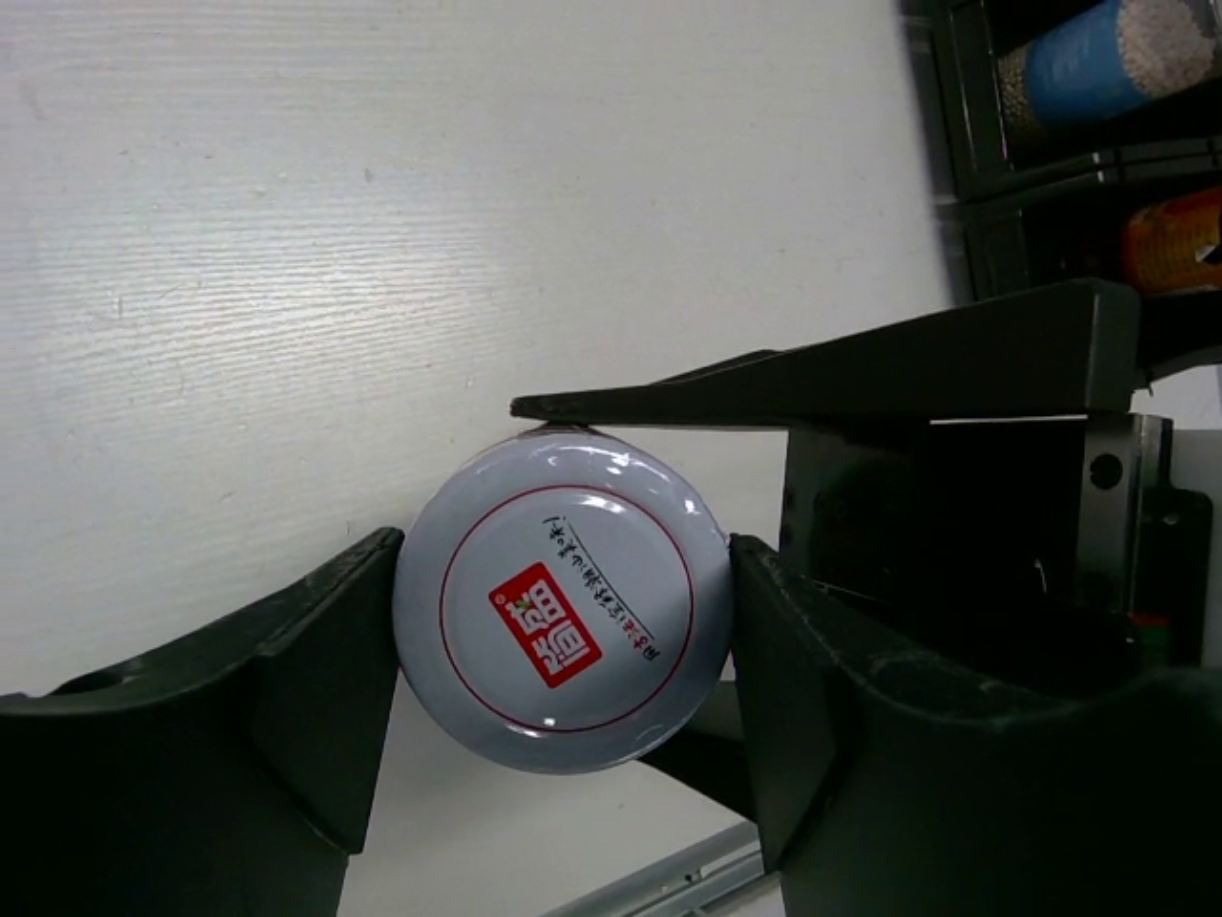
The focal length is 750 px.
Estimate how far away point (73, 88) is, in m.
0.277
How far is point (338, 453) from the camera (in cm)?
31.6
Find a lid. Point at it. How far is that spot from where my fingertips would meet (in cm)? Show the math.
Where the fingertips would meet: at (569, 550), depth ≈ 14.9 cm
Lid: at (571, 574), depth ≈ 12.8 cm
Ahead = object depth - fingertip depth = 12.8 - 14.9 = -2.1 cm
Right of the fingertips ≈ 0.1 cm
Down from the fingertips ≈ 0.2 cm
Distance = √(ahead² + right² + down²) = √((-2.1)² + 0.1² + 0.2²) = 2.1 cm
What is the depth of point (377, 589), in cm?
11.2
